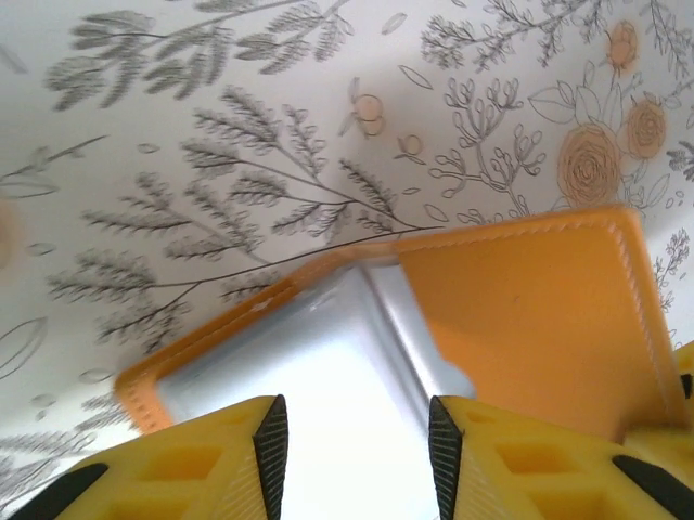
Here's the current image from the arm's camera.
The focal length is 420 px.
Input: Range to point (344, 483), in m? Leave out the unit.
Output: 0.146
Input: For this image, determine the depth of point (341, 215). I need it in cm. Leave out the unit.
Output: 13.9
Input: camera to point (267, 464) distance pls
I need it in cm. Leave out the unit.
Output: 7.5
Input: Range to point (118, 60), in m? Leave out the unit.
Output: 0.111
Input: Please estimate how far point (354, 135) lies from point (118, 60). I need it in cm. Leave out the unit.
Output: 6.9
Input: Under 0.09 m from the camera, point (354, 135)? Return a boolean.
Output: false
